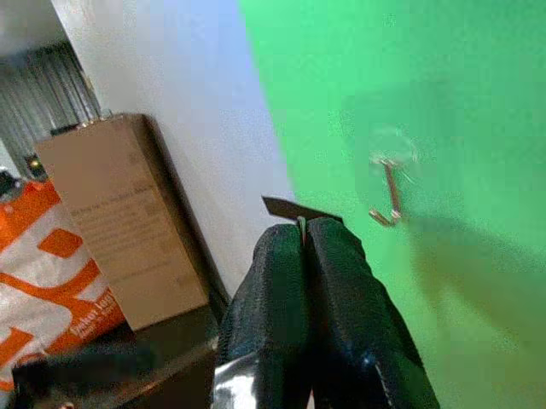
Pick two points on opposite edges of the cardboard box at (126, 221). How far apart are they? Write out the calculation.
Actual size ~ 18.2 cm
Edge pixels: (83, 238), (175, 203)
Size in pixels = sqrt((175 - 83)**2 + (238 - 203)**2) = 98 px
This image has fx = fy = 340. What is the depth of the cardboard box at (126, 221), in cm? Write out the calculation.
Depth = focal length * actual size / size in pixels = 340 * 18.2 / 98 = 63.1 cm
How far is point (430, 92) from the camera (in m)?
0.102
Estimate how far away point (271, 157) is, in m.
0.240
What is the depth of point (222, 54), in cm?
24.4
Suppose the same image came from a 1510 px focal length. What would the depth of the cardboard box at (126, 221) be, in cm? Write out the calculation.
Depth = focal length * actual size / size in pixels = 1510 * 18.2 / 98 = 280.4 cm
